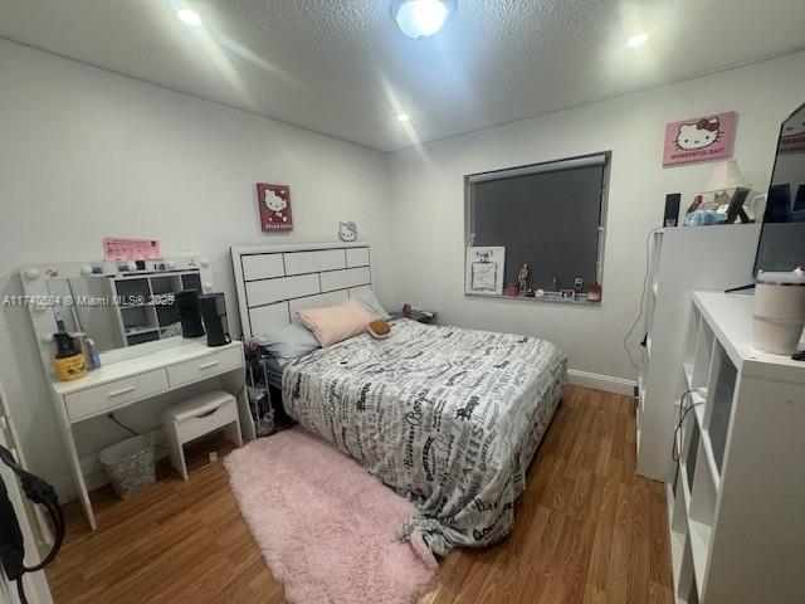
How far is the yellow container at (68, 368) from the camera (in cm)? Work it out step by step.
Edges: (54, 370), (86, 365)
Actual size: about 17.4 cm
Apparent size = sqrt((86 - 54)^2 + (370 - 365)^2) = 32 px
Focal length: about 330 px
Depth = focal length * actual size / apparent size = 330 * 17.4 / 32 = 179.4 cm
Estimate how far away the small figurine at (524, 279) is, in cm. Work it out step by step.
Edges: (523, 263), (523, 295)
Actual size: about 32.4 cm
Apparent size = 295 - 263 = 32 px
Depth = focal length * actual size / apparent size = 330 * 32.4 / 32 = 334.1 cm
